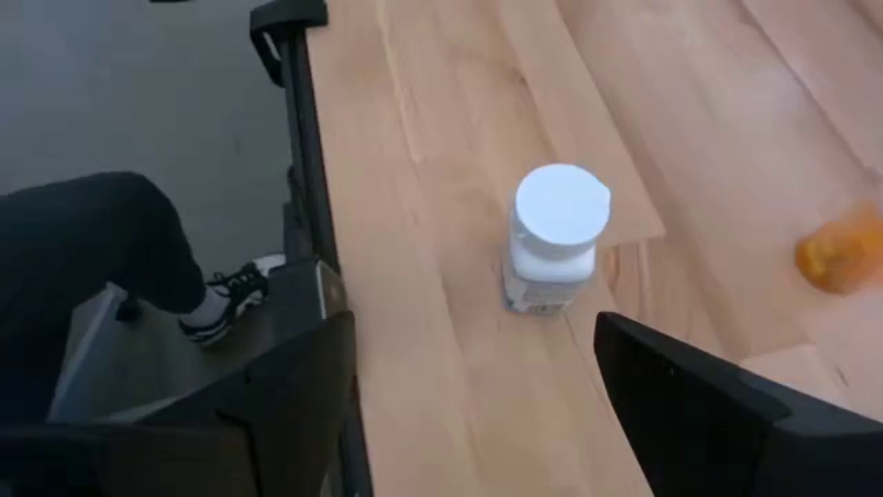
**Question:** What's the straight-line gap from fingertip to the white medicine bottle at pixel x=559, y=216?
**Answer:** 0.087 metres

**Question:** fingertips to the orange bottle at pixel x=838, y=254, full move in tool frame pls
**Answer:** Right by 0.197 metres, down by 0.027 metres, forward by 0.121 metres

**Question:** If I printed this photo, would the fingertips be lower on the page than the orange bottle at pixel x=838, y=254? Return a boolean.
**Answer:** True

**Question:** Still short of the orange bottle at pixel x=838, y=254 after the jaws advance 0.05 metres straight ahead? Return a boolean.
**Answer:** True

